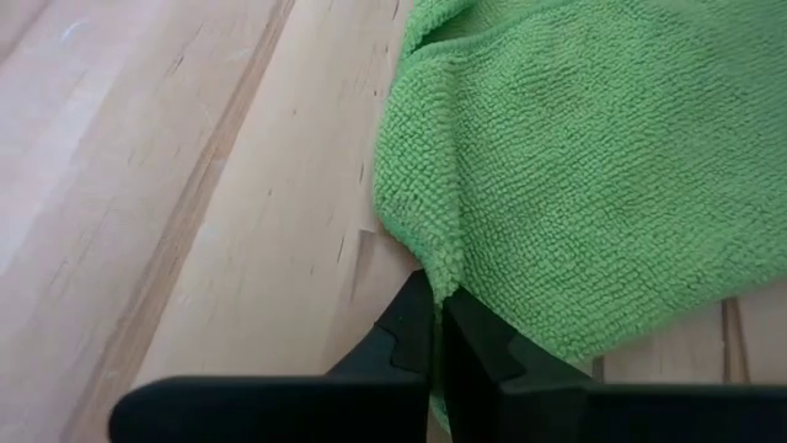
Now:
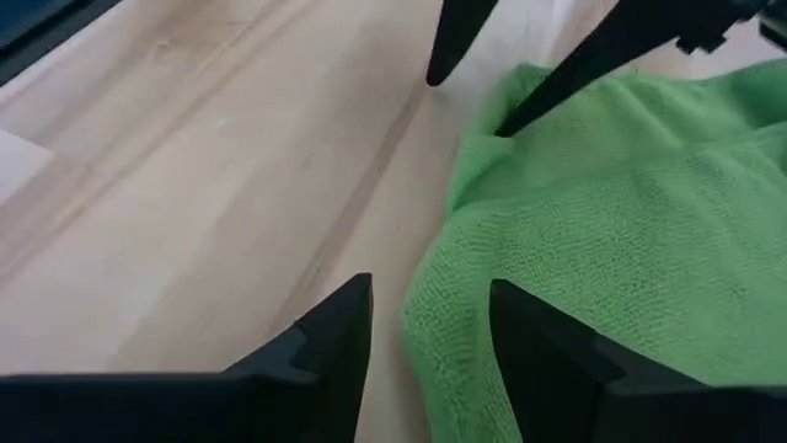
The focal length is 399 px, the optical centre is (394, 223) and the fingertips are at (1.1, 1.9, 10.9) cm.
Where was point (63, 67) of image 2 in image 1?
out of view
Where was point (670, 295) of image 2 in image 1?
[653, 114]
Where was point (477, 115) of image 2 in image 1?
out of view
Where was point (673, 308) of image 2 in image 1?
[655, 127]
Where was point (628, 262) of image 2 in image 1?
[604, 88]
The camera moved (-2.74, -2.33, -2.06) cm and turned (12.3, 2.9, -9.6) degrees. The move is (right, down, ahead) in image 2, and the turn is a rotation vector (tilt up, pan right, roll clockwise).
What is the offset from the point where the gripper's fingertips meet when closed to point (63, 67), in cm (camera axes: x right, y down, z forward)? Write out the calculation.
In image 1: out of view, so can't triangulate
Depth ≈ 15.3 cm
Right of the camera ≈ -12.9 cm
Down from the camera ≈ -6.1 cm
From the fingertips = (right, down, depth) − fingertips = (-12.9, -6.1, 15.3) − (1.1, 1.9, 10.9) = (-14.0, -8.0, 4.4) cm
Is that point where the fingertips would close? no
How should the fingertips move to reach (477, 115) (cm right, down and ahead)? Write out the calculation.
In image 1: out of view, so can't triangulate
Depth ≈ 17.0 cm
Right of the camera = (x − centre x) × depth / focal length = (477 − 394) × 17.0 / 399 = 3.5 cm
Down from the camera = (y − centre y) × depth / focal length = (115 − 223) × 17.0 / 399 = -4.6 cm
From the fingertips = (right, down, depth) − fingertips = (3.5, -4.6, 17.0) − (1.1, 1.9, 10.9) = (2.4, -6.5, 6.1) cm
Is that point where the fingertips would close? no
